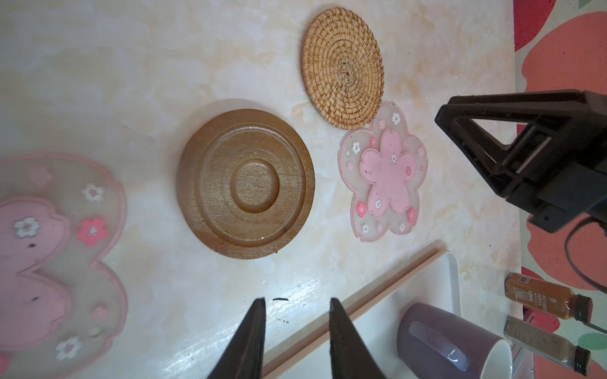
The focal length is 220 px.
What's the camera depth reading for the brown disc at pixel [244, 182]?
roughly 16.9 centimetres
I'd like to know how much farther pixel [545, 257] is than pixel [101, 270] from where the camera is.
roughly 40.9 centimetres
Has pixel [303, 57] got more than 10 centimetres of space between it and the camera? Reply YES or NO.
YES
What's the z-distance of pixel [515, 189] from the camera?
roughly 12.6 centimetres
